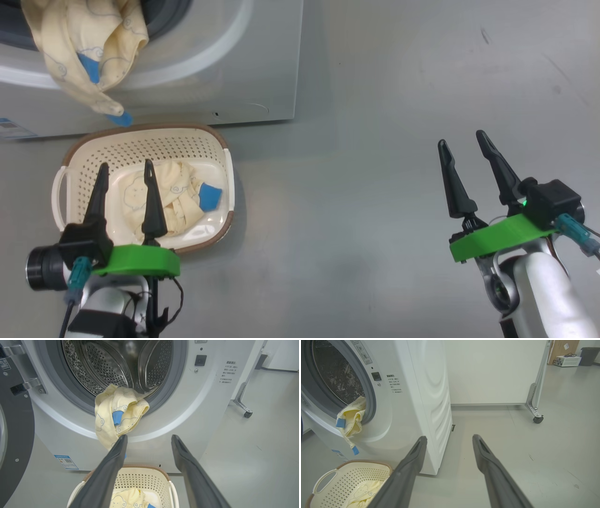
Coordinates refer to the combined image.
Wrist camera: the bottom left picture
The perforated steel drum at pixel (105, 363) — depth?
Answer: About 57.2 cm.
Looking at the cream-yellow garment at pixel (116, 414), how wide is it?
Answer: About 16.3 cm.
How far away from the viewer does the cream-yellow garment at pixel (116, 414) sit?
Answer: About 29.4 cm.
What is the distance between the cream-yellow garment at pixel (116, 414) and the white washing machine at pixel (210, 409), measured point to point?
Answer: About 24.2 cm.
